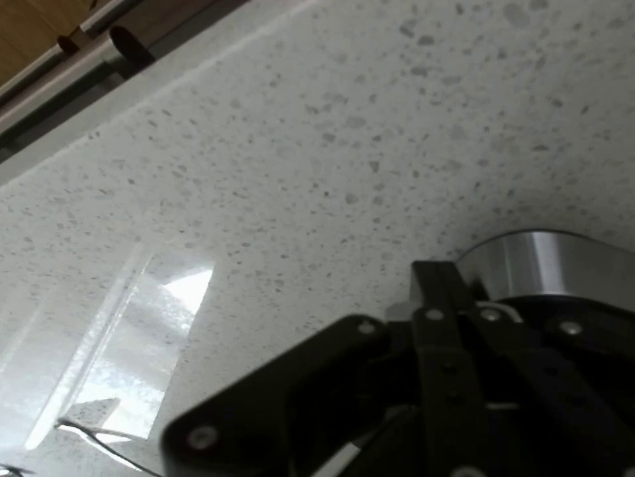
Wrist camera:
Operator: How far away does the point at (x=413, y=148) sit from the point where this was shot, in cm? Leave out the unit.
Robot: 15.9
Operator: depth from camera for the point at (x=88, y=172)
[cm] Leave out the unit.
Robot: 19.5
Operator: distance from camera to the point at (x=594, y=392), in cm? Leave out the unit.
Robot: 8.8
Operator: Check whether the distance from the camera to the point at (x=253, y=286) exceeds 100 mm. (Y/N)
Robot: Y
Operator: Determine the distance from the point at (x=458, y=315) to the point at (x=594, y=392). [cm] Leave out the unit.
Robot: 4.3
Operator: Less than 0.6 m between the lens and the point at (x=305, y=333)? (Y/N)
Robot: Y
